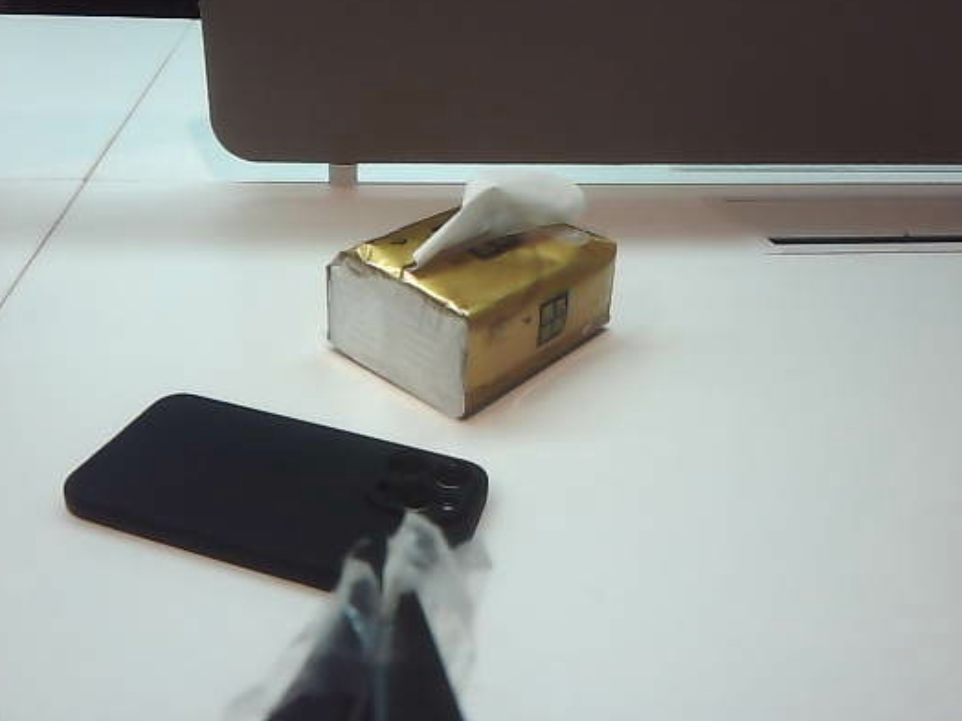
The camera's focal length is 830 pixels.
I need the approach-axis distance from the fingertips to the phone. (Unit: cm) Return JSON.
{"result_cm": 19.3}
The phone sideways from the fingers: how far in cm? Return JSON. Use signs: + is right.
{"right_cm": -7.0}
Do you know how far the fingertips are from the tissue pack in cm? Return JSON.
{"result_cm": 29.5}
